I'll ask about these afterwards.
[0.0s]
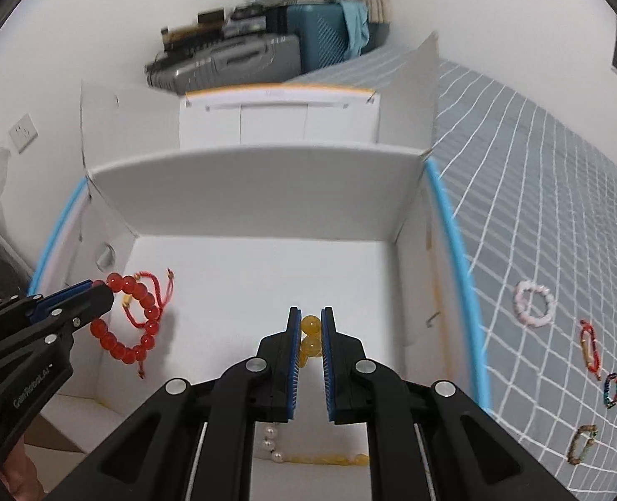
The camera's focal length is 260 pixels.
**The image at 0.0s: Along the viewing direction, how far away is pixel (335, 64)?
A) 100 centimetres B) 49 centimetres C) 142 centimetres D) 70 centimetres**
D) 70 centimetres

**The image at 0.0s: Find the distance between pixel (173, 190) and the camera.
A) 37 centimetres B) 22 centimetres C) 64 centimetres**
B) 22 centimetres

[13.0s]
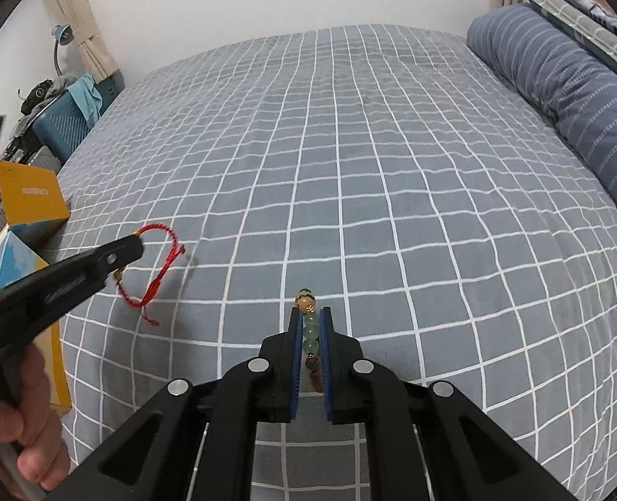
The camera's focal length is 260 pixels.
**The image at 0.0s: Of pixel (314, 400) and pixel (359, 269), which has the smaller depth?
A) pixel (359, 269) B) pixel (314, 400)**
B) pixel (314, 400)

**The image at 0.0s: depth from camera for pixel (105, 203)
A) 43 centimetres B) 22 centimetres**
B) 22 centimetres

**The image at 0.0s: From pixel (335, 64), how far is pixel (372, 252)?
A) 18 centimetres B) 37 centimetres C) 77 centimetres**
C) 77 centimetres

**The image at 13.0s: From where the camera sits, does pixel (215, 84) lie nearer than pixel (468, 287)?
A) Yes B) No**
B) No

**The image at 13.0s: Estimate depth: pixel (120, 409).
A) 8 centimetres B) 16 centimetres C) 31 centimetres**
B) 16 centimetres

